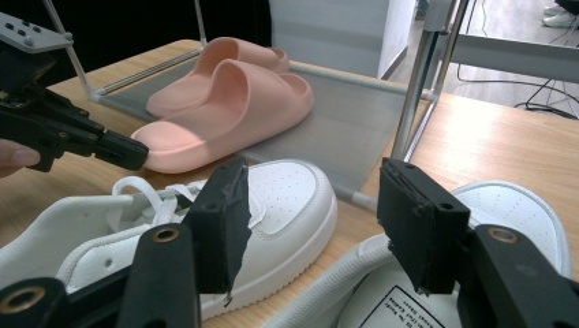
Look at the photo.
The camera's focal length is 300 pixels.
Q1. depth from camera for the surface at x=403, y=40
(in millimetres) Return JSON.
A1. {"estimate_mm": 2097}

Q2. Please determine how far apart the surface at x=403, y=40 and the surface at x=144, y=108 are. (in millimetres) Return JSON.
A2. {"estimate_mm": 2104}

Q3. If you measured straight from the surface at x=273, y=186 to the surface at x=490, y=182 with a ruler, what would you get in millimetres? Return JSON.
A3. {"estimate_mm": 168}

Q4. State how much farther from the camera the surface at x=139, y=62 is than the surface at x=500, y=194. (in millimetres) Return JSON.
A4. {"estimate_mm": 381}

